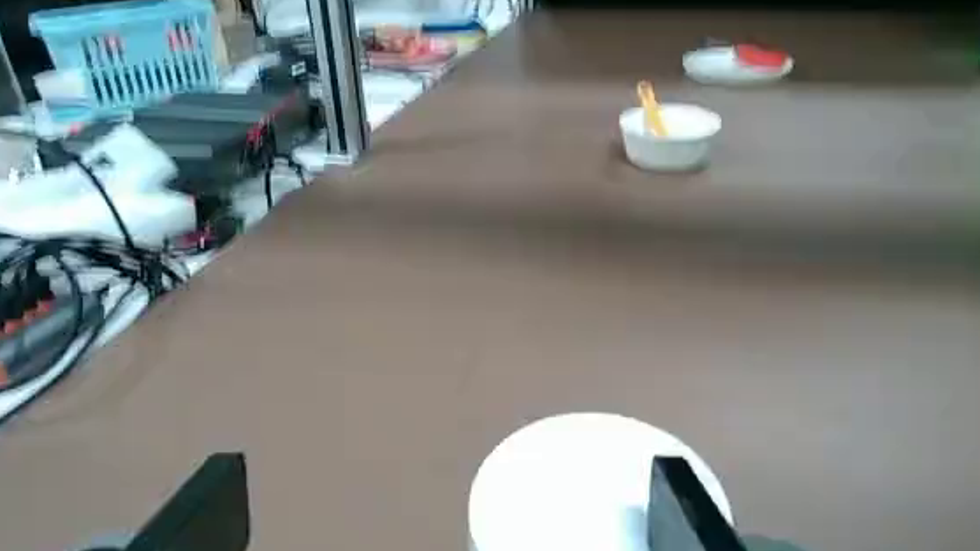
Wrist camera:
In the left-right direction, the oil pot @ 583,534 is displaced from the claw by 29mm right.
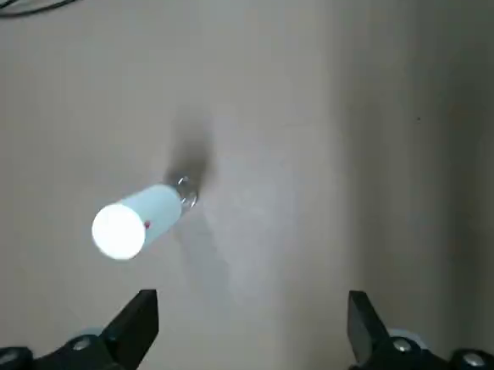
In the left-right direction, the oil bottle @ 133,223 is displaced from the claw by 145mm left.
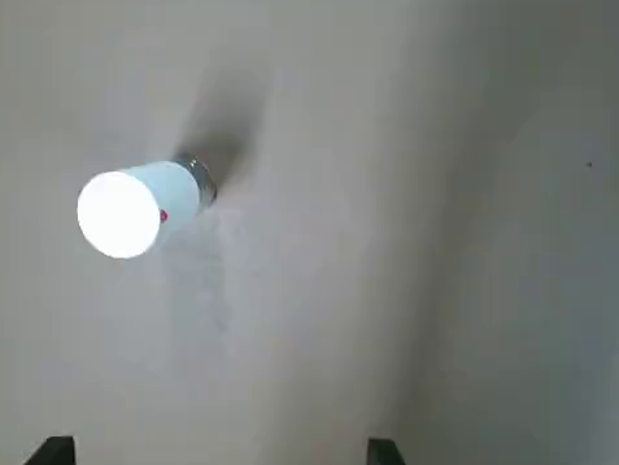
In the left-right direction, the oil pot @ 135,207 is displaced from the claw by 75mm left.
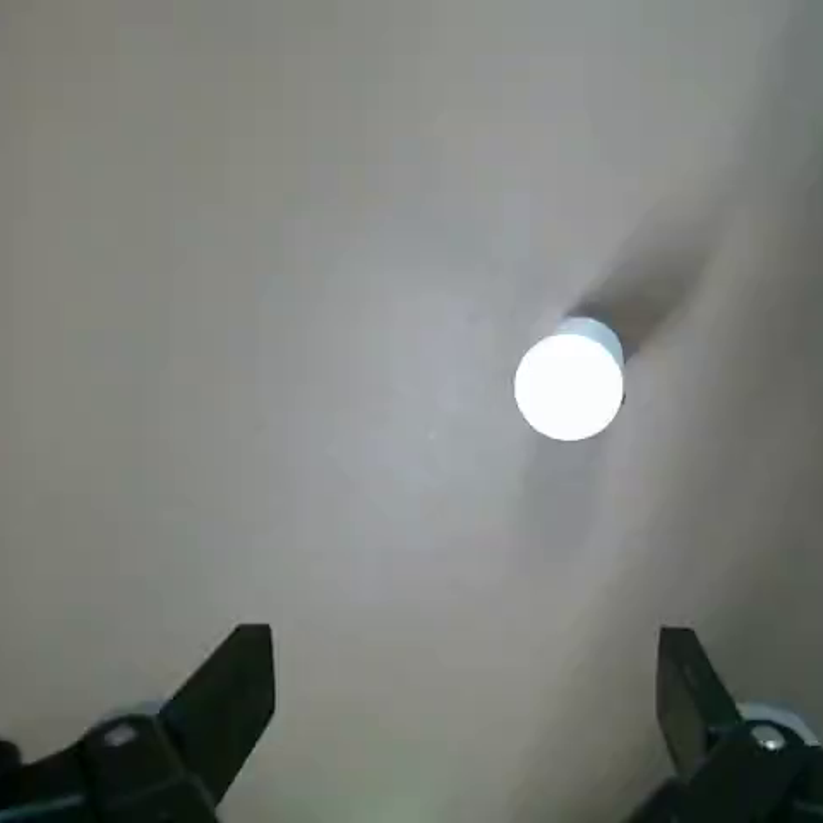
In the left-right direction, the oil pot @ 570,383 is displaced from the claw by 40mm right.
